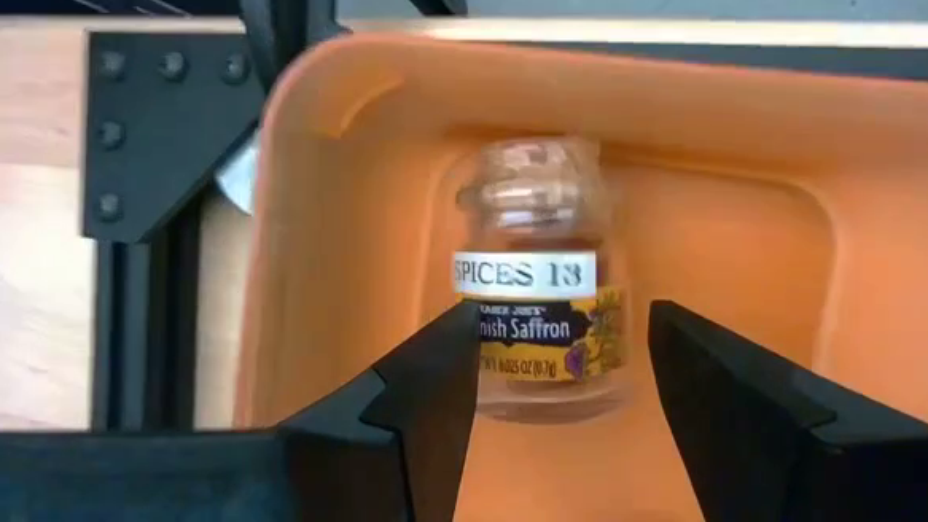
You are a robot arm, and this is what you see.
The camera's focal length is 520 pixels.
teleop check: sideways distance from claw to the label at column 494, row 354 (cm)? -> Left: 1.4 cm
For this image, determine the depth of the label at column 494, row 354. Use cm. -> 11.0 cm
